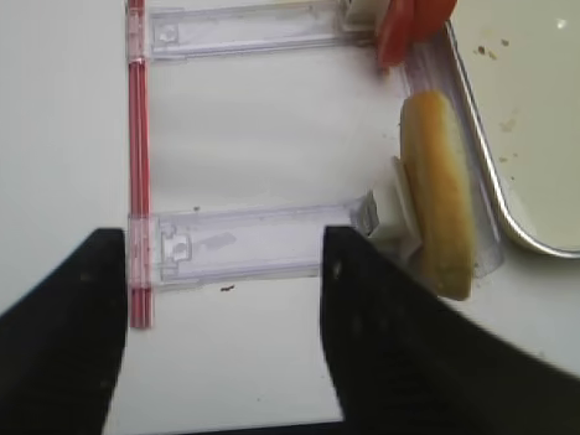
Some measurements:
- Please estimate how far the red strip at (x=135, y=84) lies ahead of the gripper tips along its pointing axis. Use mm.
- About 250 mm, forward only.
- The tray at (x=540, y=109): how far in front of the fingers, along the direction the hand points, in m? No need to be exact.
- Something like 0.23 m.
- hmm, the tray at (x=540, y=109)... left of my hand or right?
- Looks like right.
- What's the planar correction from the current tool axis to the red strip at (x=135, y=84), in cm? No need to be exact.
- It's 5 cm to the left and 4 cm down.
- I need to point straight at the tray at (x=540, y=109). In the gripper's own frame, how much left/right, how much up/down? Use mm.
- To line the gripper up with the tray at (x=540, y=109) in its own frame, it should move 186 mm to the right and 48 mm down.
